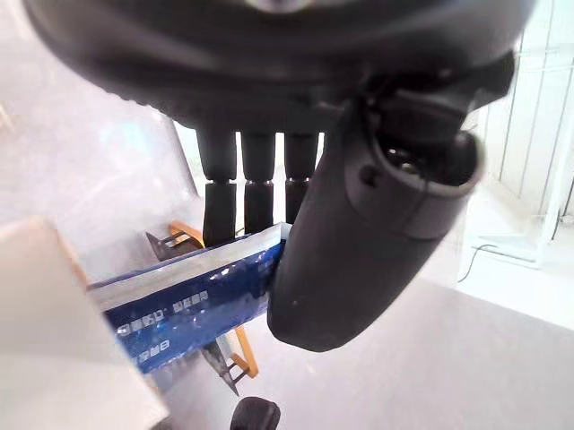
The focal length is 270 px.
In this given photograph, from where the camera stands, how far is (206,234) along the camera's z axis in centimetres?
13.0

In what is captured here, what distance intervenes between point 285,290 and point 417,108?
6.1 cm

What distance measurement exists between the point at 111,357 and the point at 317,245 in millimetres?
56

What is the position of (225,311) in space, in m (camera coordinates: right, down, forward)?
(-0.021, 0.030, 0.093)

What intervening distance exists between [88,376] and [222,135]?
3.64 inches

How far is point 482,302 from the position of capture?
1.027 metres

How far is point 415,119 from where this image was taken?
0.049 m

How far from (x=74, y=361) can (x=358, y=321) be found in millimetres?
71

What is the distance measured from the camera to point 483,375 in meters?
0.838

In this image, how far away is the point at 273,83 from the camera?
52mm

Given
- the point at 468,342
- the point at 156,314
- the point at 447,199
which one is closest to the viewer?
the point at 447,199

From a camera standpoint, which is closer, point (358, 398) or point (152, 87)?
point (152, 87)

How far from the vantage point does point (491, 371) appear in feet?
2.806

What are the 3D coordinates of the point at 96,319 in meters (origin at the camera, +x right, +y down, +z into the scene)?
(-0.047, 0.024, 0.067)

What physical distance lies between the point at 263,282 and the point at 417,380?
874mm

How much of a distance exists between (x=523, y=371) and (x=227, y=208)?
3.873ft

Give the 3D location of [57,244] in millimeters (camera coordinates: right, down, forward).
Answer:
(-56, 5, 66)

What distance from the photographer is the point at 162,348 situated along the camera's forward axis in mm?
80

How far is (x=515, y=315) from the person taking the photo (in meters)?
1.020

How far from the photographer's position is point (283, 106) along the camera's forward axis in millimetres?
61

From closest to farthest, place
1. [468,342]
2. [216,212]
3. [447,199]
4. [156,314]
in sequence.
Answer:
1. [447,199]
2. [156,314]
3. [216,212]
4. [468,342]

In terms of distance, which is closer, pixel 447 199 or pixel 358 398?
pixel 447 199

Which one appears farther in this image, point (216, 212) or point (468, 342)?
point (468, 342)
